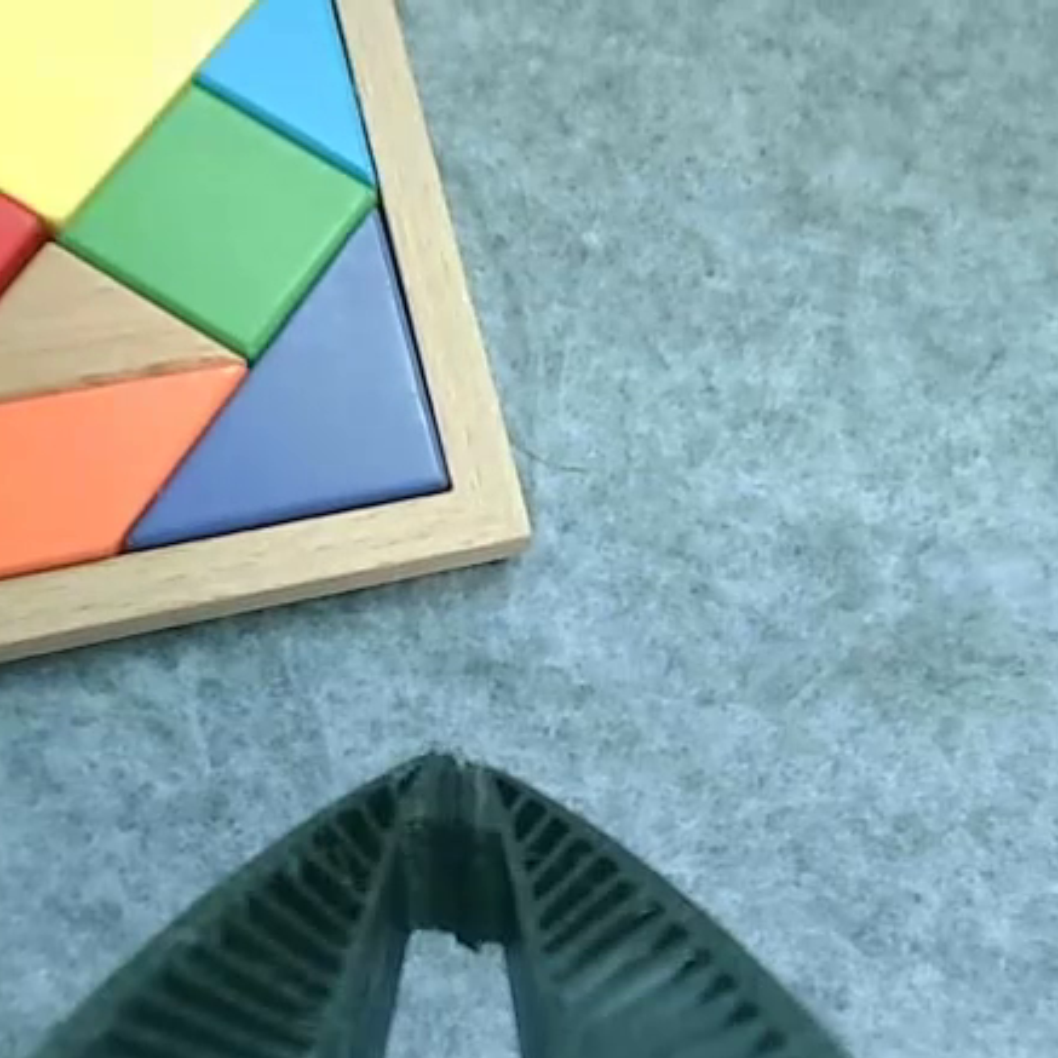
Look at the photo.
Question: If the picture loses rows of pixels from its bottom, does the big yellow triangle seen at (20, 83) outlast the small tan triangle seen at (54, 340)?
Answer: yes

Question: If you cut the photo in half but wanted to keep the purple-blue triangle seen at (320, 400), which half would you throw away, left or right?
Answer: right

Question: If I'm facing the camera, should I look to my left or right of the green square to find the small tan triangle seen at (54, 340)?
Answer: right

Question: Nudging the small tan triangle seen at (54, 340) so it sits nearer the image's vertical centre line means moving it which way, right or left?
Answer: right

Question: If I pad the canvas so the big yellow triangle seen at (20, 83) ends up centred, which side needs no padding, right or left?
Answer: right

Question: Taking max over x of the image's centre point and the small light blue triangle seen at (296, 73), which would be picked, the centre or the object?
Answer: the centre

